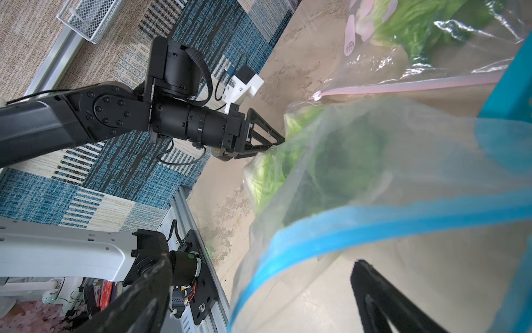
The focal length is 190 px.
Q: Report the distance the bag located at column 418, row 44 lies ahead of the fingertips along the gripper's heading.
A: ~201 millimeters.
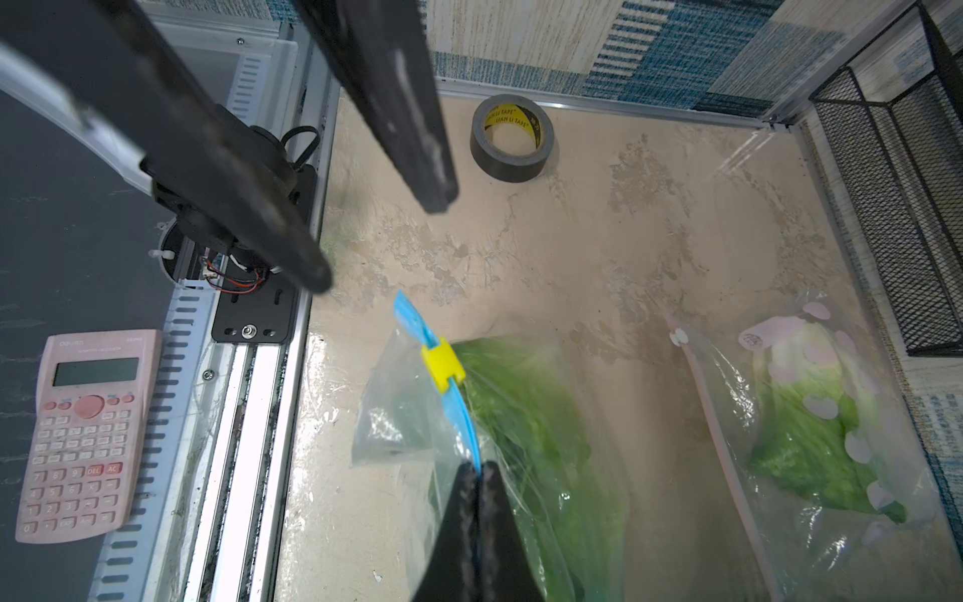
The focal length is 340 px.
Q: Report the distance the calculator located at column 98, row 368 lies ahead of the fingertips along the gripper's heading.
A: ~174 millimeters.
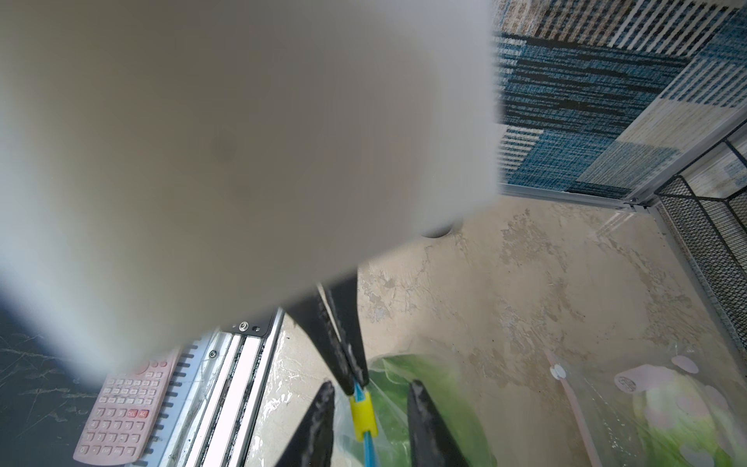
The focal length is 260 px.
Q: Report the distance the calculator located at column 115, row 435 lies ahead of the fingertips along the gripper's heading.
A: ~114 millimeters.
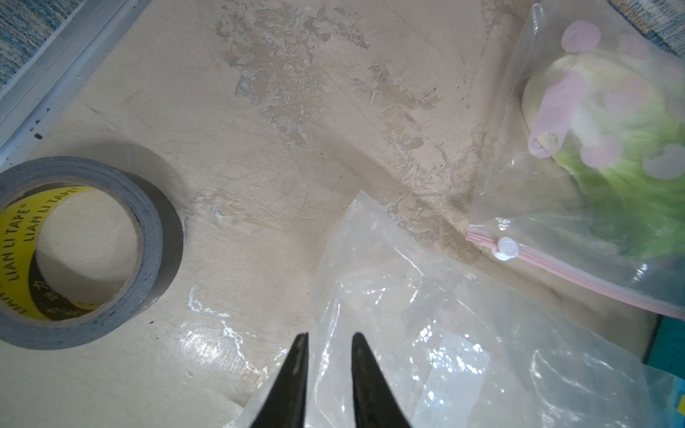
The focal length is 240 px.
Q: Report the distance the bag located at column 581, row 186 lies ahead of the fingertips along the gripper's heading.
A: ~160 millimeters.
